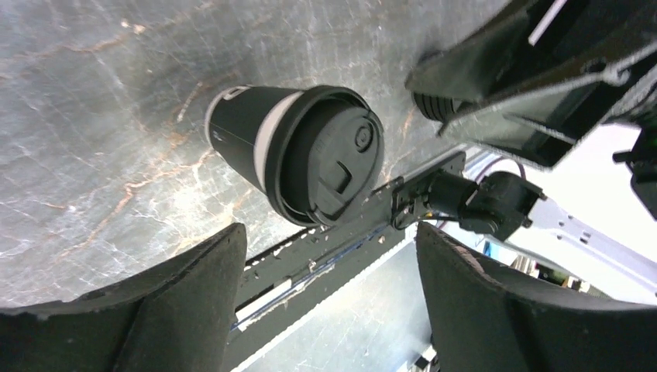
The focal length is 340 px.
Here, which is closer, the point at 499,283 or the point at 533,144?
the point at 499,283

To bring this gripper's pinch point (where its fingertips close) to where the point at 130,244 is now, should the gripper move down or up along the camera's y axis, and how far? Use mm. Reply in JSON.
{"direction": "down", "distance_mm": 24}

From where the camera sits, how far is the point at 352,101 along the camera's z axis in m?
0.191

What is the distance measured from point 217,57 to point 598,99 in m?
0.247

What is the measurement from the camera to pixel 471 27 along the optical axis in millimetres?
486

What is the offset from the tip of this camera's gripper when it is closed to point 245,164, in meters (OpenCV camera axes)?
(-0.049, -0.031, 0.044)

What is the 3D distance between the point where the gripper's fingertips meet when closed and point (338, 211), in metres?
0.067

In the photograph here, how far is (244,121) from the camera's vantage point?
0.197m

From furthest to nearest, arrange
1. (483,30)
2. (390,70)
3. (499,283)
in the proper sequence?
(390,70) > (483,30) > (499,283)

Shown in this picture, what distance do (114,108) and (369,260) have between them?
0.364 meters

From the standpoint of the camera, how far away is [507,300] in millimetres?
70

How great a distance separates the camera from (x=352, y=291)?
47.8 centimetres

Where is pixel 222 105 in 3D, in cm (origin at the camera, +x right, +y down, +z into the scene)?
(-7.5, -5.5, 22.7)

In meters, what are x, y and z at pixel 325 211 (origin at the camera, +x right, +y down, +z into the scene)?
(-0.005, 0.015, 0.201)

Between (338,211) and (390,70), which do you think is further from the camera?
(390,70)

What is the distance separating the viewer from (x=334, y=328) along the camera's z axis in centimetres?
47.5

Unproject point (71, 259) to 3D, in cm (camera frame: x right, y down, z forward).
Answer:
(-17.5, 4.8, 22.1)

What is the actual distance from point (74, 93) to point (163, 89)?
50 millimetres

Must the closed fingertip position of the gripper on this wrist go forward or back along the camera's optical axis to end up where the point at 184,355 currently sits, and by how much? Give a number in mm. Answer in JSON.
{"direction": "back", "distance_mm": 63}

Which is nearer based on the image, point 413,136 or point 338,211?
point 338,211

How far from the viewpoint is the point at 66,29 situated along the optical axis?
0.605ft

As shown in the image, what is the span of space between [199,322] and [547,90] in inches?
7.67

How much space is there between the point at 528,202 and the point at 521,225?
0.036 m

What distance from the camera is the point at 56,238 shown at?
212mm

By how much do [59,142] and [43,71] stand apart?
0.040 meters

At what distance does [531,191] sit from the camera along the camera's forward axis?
1.438 ft

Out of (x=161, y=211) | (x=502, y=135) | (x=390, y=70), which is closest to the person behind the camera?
(x=502, y=135)
